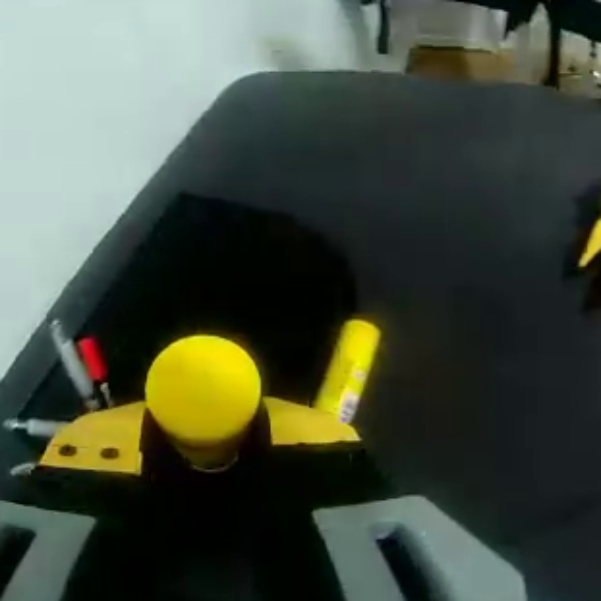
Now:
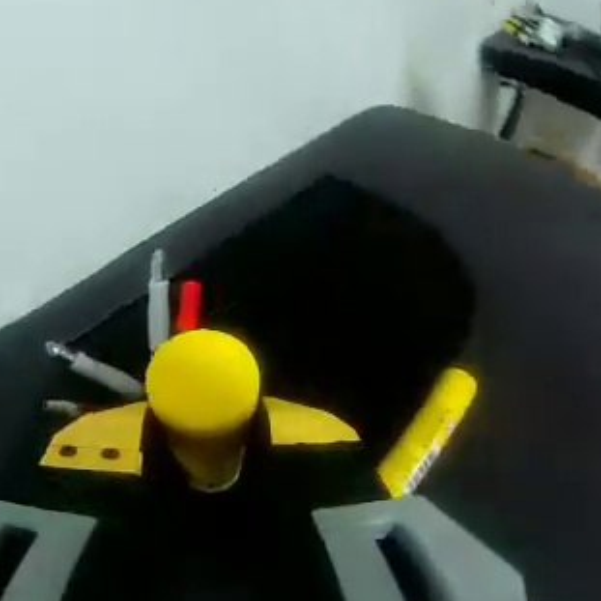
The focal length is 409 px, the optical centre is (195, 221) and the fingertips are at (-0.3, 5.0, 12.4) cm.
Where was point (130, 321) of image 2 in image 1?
[59, 377]
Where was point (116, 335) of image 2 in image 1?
[53, 390]
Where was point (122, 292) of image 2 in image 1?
[47, 362]
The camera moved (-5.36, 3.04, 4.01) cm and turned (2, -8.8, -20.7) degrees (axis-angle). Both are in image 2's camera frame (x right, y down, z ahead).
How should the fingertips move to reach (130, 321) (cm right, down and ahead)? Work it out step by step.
In image 1: (59, 377)
Lens distortion: too large to triangulate
Estimated depth: about 21.5 cm
Right of the camera: about -3.5 cm
Down from the camera: about 5.4 cm
Offset = (right, down, depth) - fingertips = (-3.5, 5.4, 21.5) - (-0.3, 5.0, 12.4) = (-3.2, 0.4, 9.1) cm
Between the fingers? no
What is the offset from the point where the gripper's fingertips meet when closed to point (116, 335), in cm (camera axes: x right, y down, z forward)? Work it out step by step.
In image 1: (53, 390)
Lens distortion: too large to triangulate
Estimated depth: about 21.0 cm
Right of the camera: about -4.2 cm
Down from the camera: about 6.1 cm
Offset = (right, down, depth) - fingertips = (-4.2, 6.1, 21.0) - (-0.3, 5.0, 12.4) = (-3.9, 1.1, 8.6) cm
Between the fingers? no
